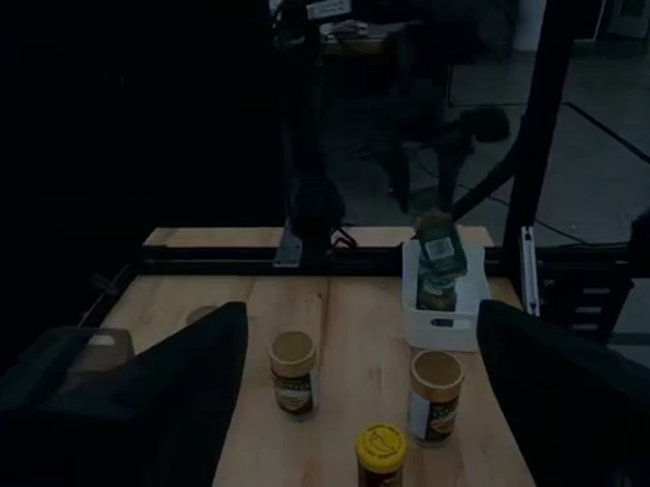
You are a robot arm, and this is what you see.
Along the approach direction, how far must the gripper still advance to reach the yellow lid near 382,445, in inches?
9.2 in along the approach axis.
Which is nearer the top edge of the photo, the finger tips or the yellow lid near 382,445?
The finger tips are nearer the top of the photo than the yellow lid near 382,445.
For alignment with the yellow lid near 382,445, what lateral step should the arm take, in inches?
Best guess: 1.7 in right.
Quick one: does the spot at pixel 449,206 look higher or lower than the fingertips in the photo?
In the photo, the spot at pixel 449,206 appears higher than the fingertips.
